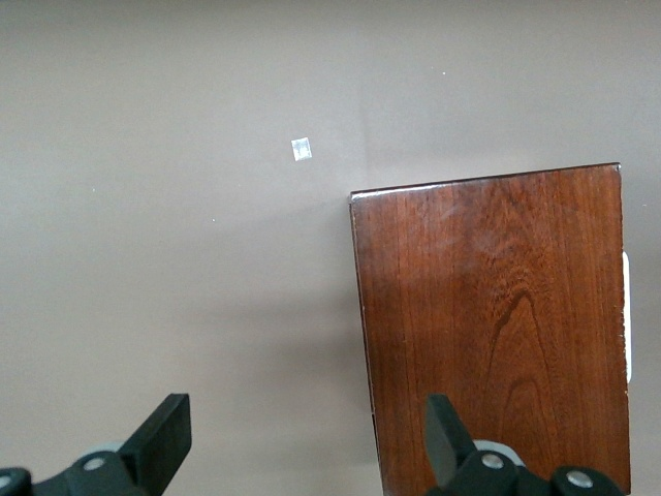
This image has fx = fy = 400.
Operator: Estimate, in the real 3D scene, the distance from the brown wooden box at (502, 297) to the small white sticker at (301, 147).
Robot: 34.3 centimetres.
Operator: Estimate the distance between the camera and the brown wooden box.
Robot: 38.8 centimetres.
